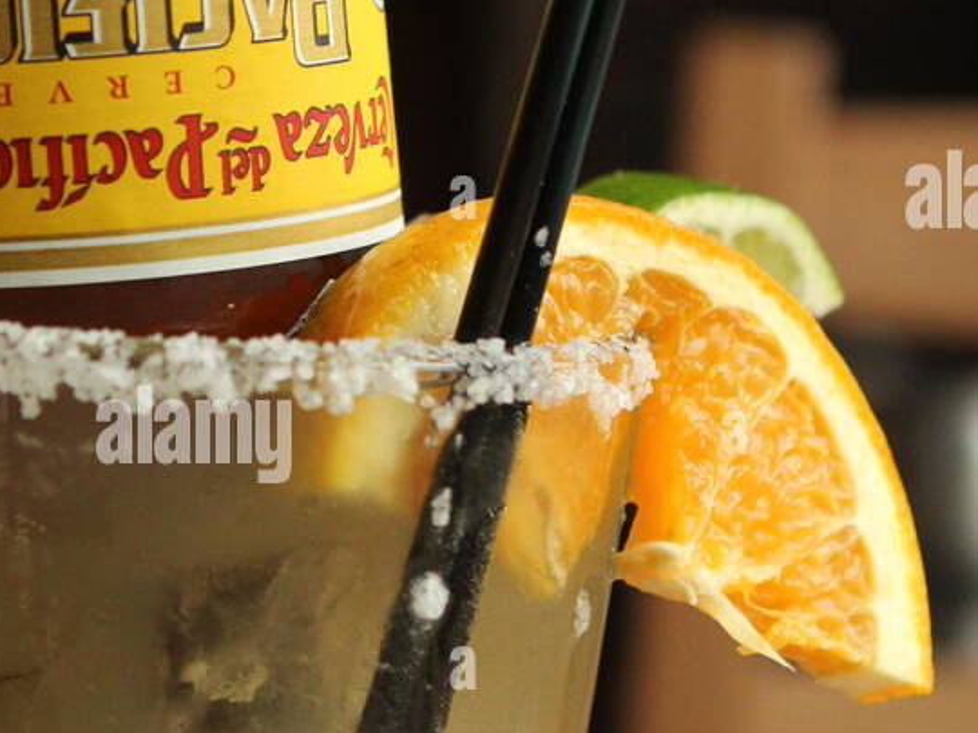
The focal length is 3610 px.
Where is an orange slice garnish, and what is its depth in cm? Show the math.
Pixel: (705, 440)
Endpoints: (428, 218), (931, 672)
Apparent size = sqrt((931 - 428)^2 + (672 - 218)^2) = 678 px
Real size: about 6.6 cm
Depth = focal length * real size / apparent size = 3610 * 6.6 / 678 = 35.1 cm
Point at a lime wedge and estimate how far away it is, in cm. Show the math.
Pixel: (734, 228)
Endpoints: (611, 171), (841, 286)
Apparent size = sqrt((841 - 611)^2 + (286 - 171)^2) = 257 px
Real size: about 2.8 cm
Depth = focal length * real size / apparent size = 3610 * 2.8 / 257 = 39.3 cm
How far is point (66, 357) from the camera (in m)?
0.321
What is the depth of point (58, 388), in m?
0.322
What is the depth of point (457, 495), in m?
0.327
